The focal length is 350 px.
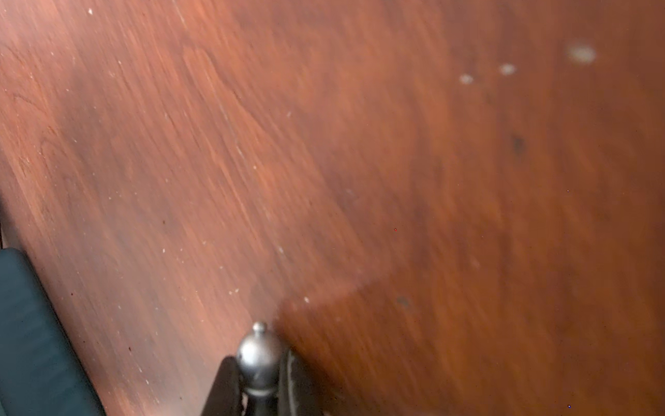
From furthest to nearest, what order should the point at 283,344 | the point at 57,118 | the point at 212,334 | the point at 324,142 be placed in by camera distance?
the point at 57,118
the point at 212,334
the point at 283,344
the point at 324,142

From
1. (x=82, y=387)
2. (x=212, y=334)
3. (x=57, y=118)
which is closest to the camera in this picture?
(x=212, y=334)

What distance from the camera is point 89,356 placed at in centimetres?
26.6

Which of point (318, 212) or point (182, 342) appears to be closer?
point (318, 212)

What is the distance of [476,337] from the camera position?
0.06 m

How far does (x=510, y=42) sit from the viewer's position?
0.145ft

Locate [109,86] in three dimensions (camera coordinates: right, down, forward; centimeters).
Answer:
(-7.2, -3.7, 9.9)

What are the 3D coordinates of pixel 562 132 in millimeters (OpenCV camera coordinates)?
(26, -8, 45)

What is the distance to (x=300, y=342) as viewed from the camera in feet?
0.28

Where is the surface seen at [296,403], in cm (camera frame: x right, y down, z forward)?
(-0.8, 3.9, 7.7)

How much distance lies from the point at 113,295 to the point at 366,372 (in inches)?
6.14

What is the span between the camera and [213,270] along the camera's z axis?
0.10 meters

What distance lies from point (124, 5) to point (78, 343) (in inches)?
11.98

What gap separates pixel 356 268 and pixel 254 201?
1.05 inches

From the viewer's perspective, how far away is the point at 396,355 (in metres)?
0.07

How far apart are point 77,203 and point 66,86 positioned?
63 mm

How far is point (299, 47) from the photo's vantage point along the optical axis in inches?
2.30

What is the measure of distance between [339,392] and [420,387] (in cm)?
2.2

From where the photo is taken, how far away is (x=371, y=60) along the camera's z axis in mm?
53

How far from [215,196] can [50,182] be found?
161 millimetres

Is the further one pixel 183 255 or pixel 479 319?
pixel 183 255

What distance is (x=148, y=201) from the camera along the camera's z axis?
0.360 feet

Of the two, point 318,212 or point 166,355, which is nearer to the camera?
point 318,212
